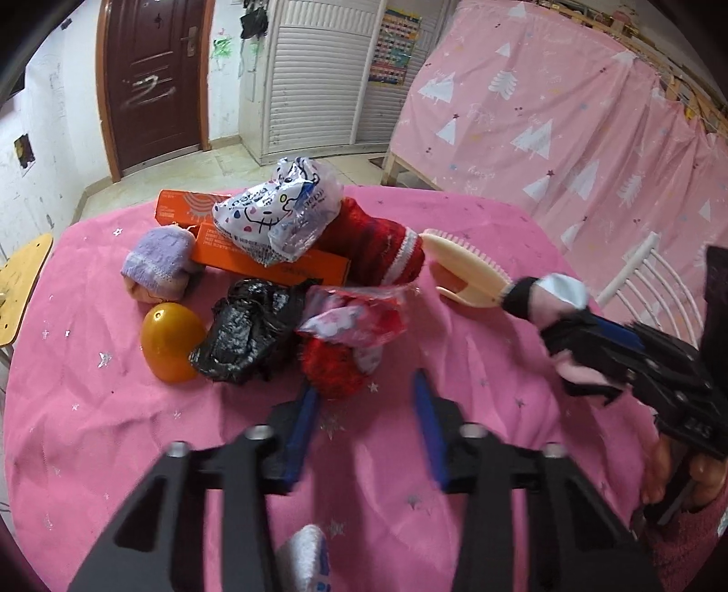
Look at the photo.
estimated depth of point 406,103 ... 131.0 cm.
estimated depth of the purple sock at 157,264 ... 12.3 cm.
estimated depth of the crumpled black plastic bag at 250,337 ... 10.9 cm.
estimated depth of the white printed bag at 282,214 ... 11.2 cm.
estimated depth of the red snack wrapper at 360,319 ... 10.6 cm.
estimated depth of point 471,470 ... 6.4 cm.
